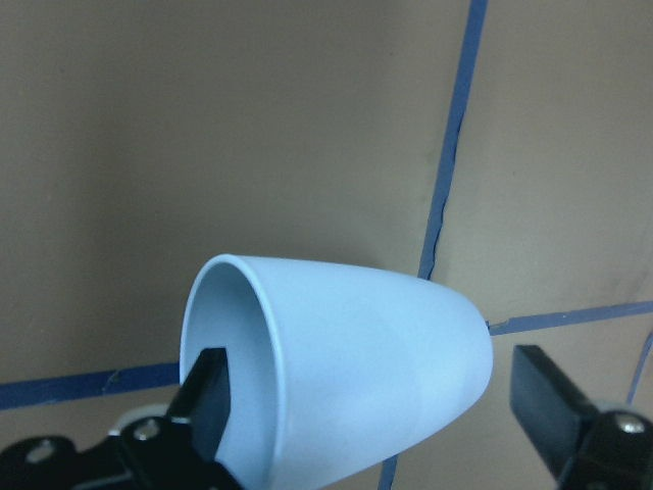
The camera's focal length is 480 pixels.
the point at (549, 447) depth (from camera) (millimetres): 118
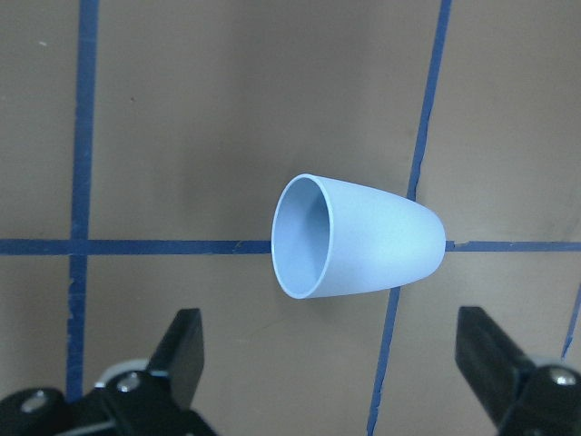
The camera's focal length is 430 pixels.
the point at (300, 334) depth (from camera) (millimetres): 335
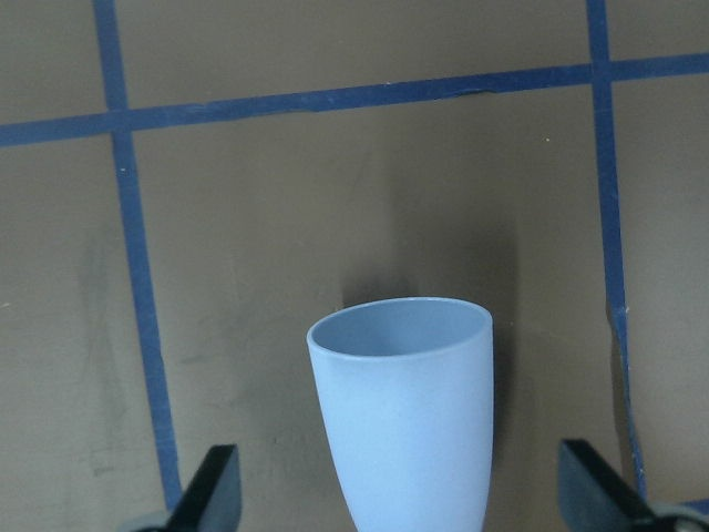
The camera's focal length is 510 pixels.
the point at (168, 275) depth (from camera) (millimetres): 247
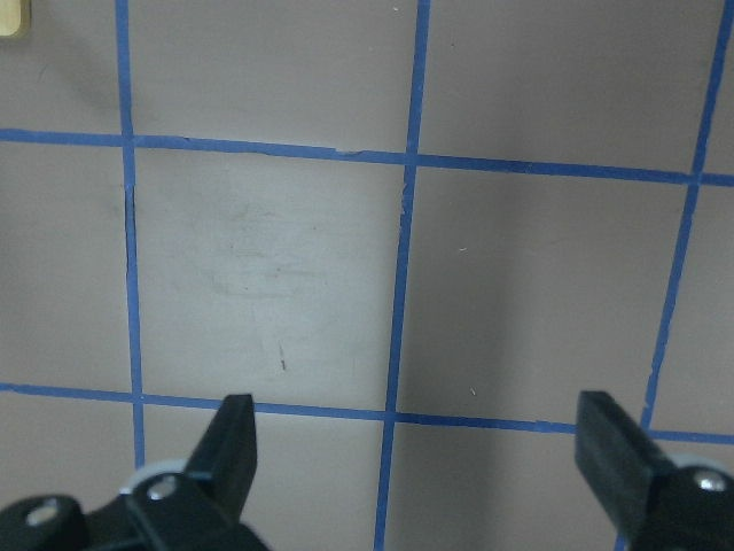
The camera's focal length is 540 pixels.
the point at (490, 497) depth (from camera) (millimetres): 526
